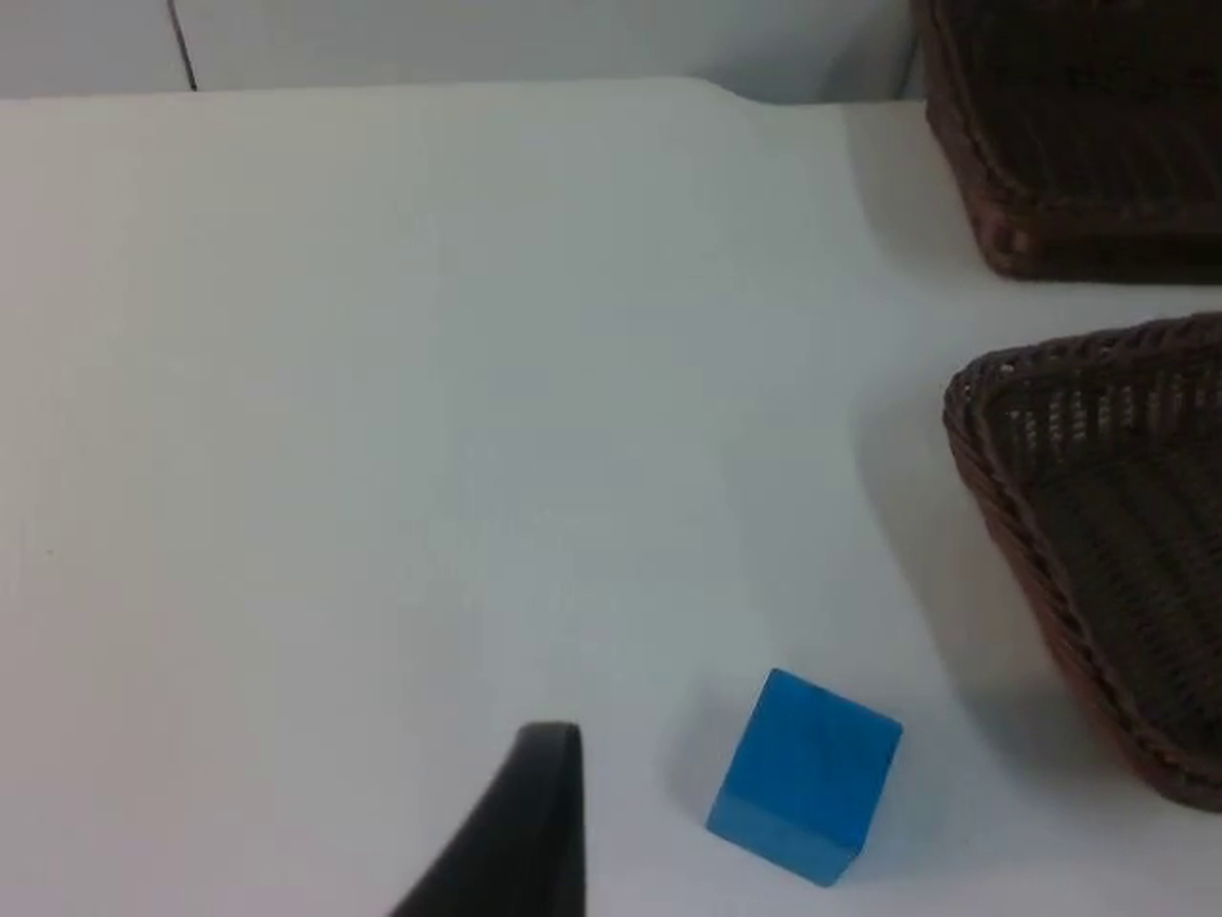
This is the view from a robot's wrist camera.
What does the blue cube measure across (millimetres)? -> 49
